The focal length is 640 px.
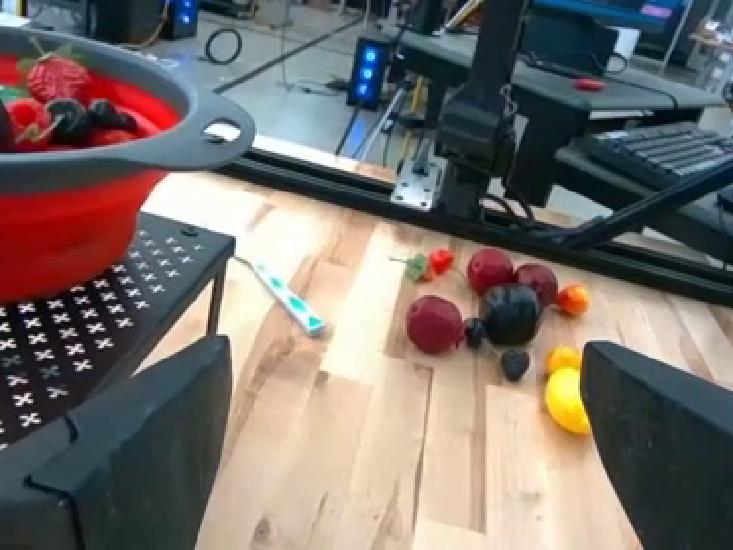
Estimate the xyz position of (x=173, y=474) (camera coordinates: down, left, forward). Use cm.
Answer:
(2.5, 2.5, 8.1)

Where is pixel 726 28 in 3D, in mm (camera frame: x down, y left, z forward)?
(-1390, -2022, 3553)

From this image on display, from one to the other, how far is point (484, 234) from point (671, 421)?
1.754 feet

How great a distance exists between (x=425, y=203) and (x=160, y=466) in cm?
55.3

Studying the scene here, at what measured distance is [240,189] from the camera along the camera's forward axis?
56.1 cm

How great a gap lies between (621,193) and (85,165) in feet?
2.316

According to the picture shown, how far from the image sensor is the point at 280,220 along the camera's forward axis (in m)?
0.534

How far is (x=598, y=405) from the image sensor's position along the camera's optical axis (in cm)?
10.3

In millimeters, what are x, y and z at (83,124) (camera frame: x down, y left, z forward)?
(-64, 120, 263)

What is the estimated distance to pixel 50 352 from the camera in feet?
0.759

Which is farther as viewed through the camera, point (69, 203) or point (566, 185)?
point (566, 185)

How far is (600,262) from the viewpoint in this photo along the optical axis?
626 mm

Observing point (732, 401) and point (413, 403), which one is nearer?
point (732, 401)

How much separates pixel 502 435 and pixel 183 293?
21.6cm

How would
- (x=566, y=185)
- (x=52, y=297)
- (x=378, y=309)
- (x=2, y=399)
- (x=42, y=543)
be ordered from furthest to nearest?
(x=566, y=185) → (x=378, y=309) → (x=52, y=297) → (x=2, y=399) → (x=42, y=543)

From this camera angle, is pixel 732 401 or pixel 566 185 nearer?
pixel 732 401

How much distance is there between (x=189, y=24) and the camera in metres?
3.420

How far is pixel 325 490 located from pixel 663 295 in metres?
0.415

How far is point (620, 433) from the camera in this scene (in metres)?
0.096

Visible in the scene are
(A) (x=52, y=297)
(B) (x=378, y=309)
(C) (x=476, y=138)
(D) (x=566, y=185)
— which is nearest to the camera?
(A) (x=52, y=297)

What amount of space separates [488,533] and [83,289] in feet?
0.755

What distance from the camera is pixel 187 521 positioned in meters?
0.088

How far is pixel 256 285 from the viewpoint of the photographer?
45.5 cm
